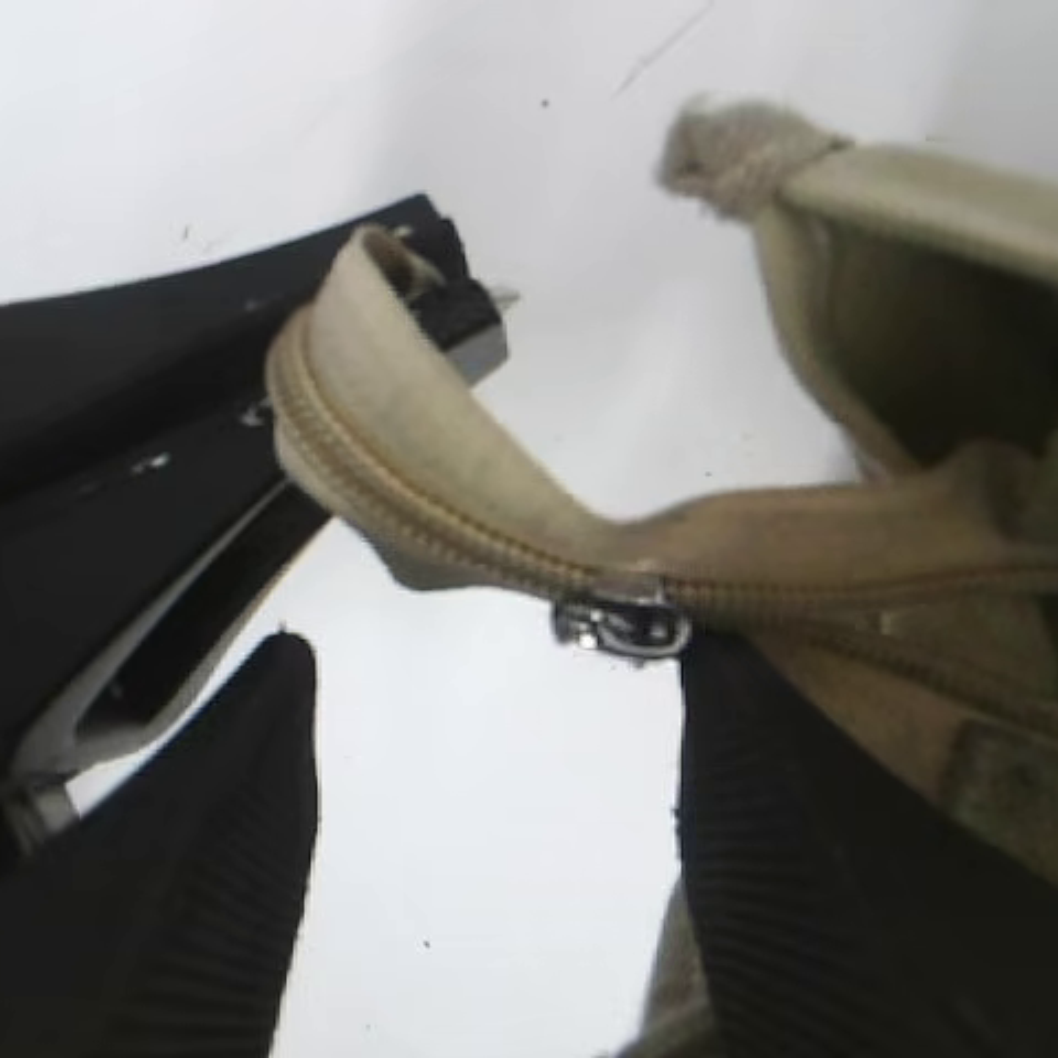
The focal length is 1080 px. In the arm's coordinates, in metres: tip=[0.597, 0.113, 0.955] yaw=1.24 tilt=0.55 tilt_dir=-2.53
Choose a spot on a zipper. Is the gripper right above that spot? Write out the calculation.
Zipper: pixel (461, 516)
Where the gripper would land: (790, 514)
Error right in the picture ≈ 0.003 m
Error up in the picture ≈ 0.024 m
Picture right, in the arm's axes = (cos(yaw), sin(yaw)) = (cos(1.24), sin(1.24)) = (0.325, 0.946)
Picture up, in the arm's axes = (-sin(yaw), cos(yaw)) = (-0.946, 0.325)
Move = error right · picture right + error up · picture up = 0.003 · (0.325, 0.946) + 0.024 · (-0.946, 0.325) = (-0.022, 0.011) m
Goal = tip + move = (0.597, 0.113) + (-0.022, 0.011) = (0.575, 0.124) m
Length of the move = √((-0.022)² + 0.011²) = 0.025 m
Lined up (within 0.02 m)? 0.025 ≥ 0.02, so no
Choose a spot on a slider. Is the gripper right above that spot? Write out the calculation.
Slider: pixel (622, 624)
Where the gripper would land: (790, 514)
Error right in the picture ≈ 0.016 m, ignoring height (the point only appears left of the landing spot because of the viewpoint)
Error up in the picture ≈ 0.014 m, ignoring height (the point only appears below the landing spot because of the viewpoint)
Picture right, in the arm's axes = (cos(yaw), sin(yaw)) = (cos(1.24), sin(1.24)) = (0.325, 0.946)
Picture up, in the arm's axes = (-sin(yaw), cos(yaw)) = (-0.946, 0.325)
Move = error right · picture right + error up · picture up = 0.016 · (0.325, 0.946) + 0.014 · (-0.946, 0.325) = (-0.008, 0.020) m
Goal = tip + move = (0.597, 0.113) + (-0.008, 0.020) = (0.589, 0.133) m
Length of the move = √((-0.008)² + 0.020²) = 0.022 m
Lined up (within 0.02 m)? 0.022 ≥ 0.02, so no
